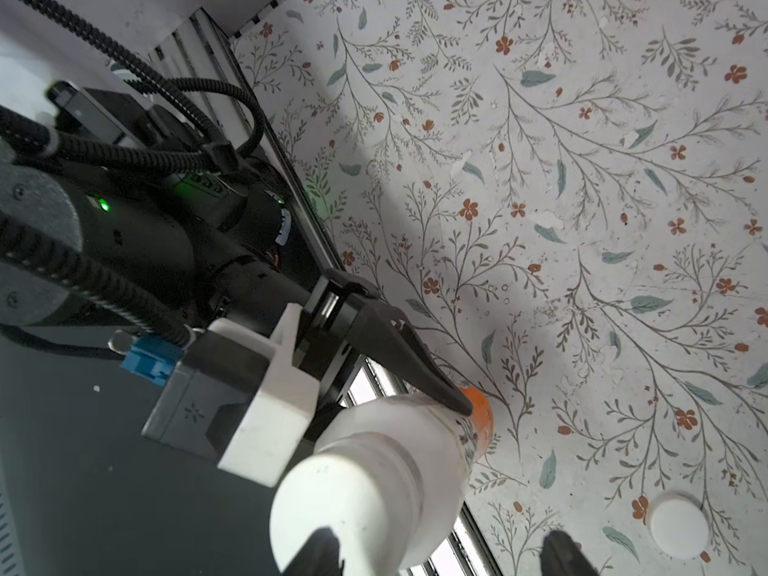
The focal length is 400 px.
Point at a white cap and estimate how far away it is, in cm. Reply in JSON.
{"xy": [350, 490], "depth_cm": 11.2}
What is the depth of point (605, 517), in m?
0.32
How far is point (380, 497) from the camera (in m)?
0.11
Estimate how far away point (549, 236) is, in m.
0.36
